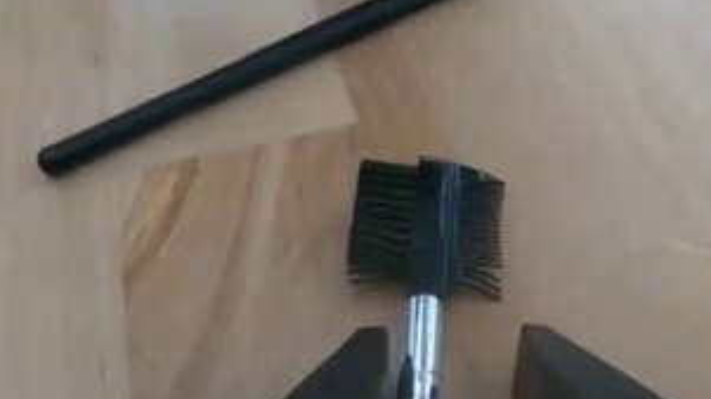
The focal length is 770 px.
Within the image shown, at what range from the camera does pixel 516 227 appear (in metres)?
0.130

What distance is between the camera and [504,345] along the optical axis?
117mm

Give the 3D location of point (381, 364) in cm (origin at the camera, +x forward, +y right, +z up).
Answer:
(9.1, 0.3, -2.0)

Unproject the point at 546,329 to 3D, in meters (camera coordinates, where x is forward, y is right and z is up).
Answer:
(0.105, 0.027, -0.018)

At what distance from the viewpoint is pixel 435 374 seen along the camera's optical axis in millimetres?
110

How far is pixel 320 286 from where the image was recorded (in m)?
0.129

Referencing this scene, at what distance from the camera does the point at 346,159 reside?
0.145 metres

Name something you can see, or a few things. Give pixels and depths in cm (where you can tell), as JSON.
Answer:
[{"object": "comb-headed brush", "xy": [428, 230], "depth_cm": 12.2}, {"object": "slim pointed brush", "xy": [315, 41]}]

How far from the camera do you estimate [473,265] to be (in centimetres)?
12.3

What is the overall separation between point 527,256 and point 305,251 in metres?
0.038

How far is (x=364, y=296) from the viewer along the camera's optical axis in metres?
0.126

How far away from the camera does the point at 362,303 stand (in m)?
0.126
